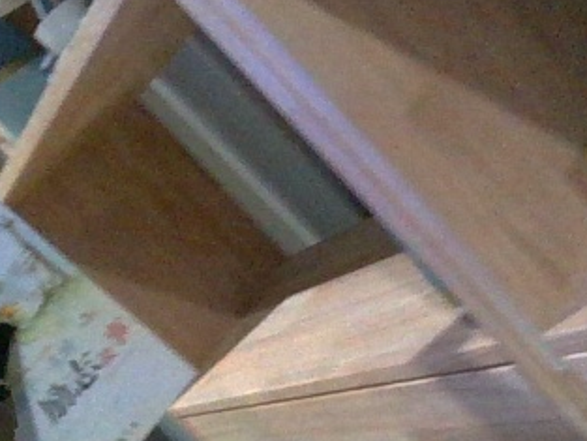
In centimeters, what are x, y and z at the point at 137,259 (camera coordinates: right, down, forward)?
(-20.9, 5.3, 98.8)

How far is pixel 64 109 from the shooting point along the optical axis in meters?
0.628

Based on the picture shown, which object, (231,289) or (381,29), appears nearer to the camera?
(381,29)

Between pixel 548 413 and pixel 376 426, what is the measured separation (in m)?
0.193

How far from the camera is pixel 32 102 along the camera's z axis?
836 mm

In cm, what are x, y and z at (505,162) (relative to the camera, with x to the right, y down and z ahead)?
(13.4, -3.7, 48.2)

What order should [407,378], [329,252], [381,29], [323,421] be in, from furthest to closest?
1. [329,252]
2. [323,421]
3. [407,378]
4. [381,29]

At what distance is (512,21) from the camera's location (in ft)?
1.754

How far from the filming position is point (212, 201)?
3.518 ft

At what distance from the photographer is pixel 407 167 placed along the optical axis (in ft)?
1.440

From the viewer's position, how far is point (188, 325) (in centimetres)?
99.9

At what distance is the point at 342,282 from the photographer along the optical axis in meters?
0.827

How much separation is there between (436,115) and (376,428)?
31.5cm

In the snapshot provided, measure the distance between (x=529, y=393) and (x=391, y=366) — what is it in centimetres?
11.5

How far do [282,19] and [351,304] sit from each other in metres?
0.380

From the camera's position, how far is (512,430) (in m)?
0.535

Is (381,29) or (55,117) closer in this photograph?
(381,29)
